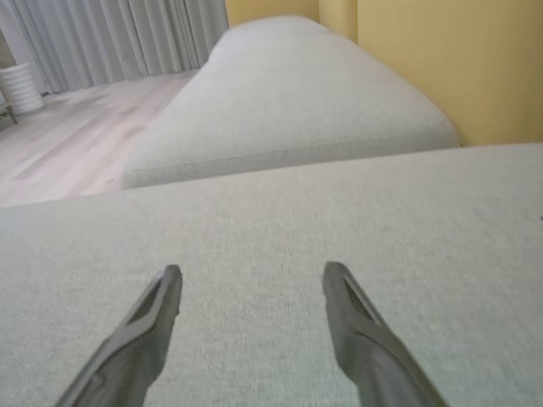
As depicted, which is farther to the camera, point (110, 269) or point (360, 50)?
point (360, 50)

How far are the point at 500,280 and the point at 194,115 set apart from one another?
0.582 metres

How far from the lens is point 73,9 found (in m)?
3.279

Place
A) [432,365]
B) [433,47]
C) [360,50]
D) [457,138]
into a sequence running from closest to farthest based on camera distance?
[432,365], [457,138], [433,47], [360,50]

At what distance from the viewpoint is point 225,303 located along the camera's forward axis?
0.690ft

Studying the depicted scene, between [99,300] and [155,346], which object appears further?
[99,300]

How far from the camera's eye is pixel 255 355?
0.582ft

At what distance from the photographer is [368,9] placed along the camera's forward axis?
1.240 meters

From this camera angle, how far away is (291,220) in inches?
11.22

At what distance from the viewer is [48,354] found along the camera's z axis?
191mm

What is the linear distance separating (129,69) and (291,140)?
3482 millimetres

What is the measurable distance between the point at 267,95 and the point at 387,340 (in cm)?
65.4

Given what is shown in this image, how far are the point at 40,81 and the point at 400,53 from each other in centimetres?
381.6

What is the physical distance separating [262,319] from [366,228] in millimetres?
110

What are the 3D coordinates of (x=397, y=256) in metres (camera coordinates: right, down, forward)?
(0.081, 0.034, 0.233)

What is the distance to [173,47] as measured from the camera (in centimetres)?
342.4

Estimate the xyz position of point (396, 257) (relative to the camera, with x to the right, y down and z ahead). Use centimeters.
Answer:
(8.0, 3.5, 23.2)

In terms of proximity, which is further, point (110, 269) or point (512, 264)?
point (110, 269)

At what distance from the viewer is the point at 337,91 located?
0.665 m

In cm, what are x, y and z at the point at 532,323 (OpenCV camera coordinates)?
(13.2, 6.1, 18.0)

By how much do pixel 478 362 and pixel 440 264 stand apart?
0.229 ft

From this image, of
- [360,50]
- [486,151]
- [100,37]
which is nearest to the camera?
[486,151]

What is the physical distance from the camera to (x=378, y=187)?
1.065ft
